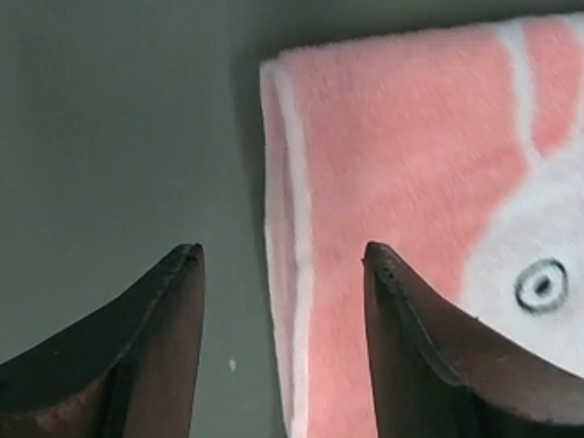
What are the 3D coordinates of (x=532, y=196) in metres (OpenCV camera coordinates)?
(0.081, -0.008, 0.229)

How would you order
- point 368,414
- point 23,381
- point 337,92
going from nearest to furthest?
point 23,381
point 337,92
point 368,414

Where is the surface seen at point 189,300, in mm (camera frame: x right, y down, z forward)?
(-19, 15, 130)

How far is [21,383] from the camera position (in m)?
0.076

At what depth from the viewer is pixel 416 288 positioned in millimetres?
116

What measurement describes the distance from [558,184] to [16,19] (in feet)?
0.588

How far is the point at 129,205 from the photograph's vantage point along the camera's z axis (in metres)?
0.206

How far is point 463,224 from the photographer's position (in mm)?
223

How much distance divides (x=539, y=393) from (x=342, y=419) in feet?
0.565

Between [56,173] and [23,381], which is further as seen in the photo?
[56,173]

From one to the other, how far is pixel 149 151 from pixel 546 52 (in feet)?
0.412

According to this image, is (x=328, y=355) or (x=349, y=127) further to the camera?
(x=328, y=355)

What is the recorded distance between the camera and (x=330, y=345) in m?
0.227

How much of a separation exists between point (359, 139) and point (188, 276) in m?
0.089

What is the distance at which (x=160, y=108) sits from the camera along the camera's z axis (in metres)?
0.200

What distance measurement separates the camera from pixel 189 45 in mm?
196

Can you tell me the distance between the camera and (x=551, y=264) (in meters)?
0.238

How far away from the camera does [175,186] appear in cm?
20.7

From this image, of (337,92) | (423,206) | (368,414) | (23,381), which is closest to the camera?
(23,381)

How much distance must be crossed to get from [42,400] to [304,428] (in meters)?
0.174

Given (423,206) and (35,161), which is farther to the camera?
(423,206)

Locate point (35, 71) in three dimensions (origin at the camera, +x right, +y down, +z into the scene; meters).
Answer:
(-0.073, -0.042, 0.189)

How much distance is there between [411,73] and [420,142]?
0.022 m
